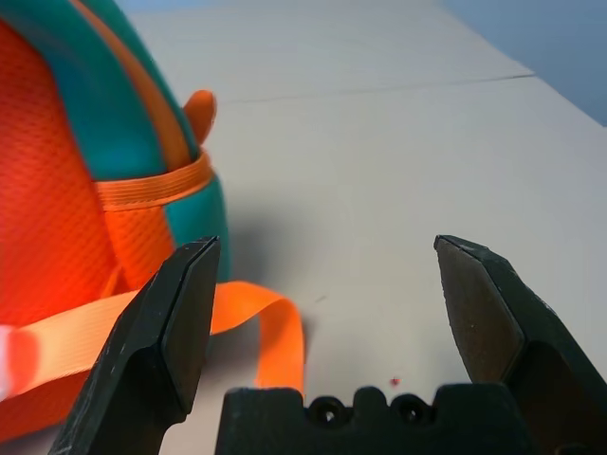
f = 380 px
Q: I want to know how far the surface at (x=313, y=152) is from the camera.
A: About 37.9 cm.
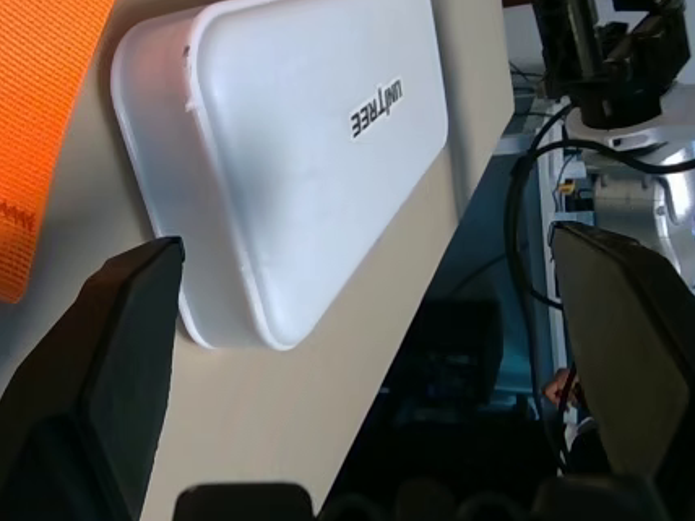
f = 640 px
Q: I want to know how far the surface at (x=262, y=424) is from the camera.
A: About 20.6 cm.
